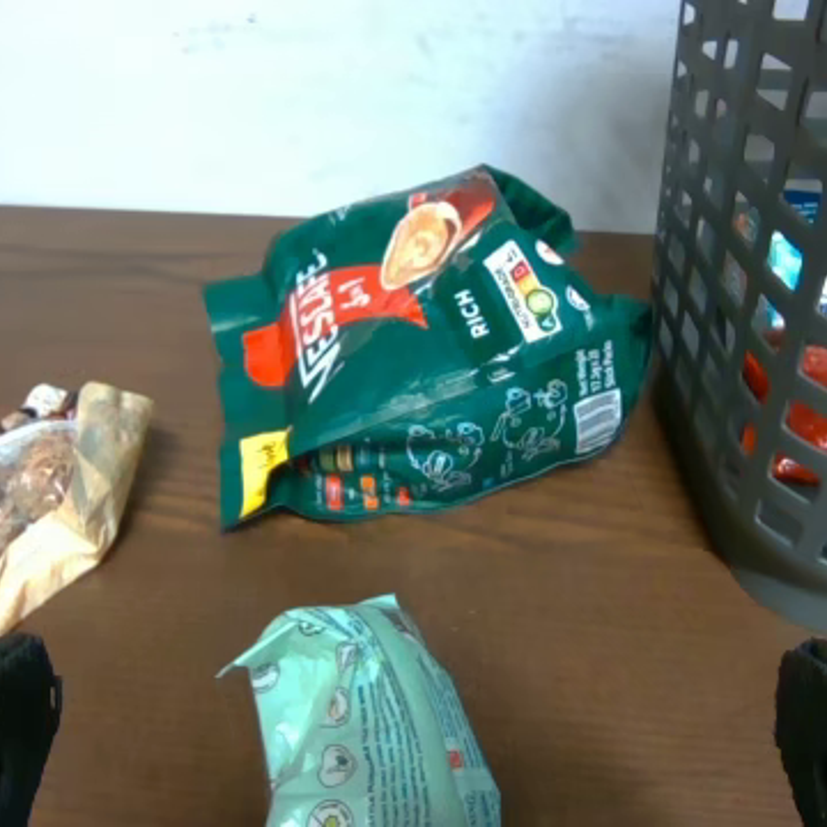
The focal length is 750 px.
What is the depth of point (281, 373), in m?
0.390
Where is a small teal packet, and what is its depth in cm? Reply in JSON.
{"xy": [375, 761], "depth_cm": 20.2}
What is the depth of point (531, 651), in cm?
28.5
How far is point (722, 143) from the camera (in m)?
0.283
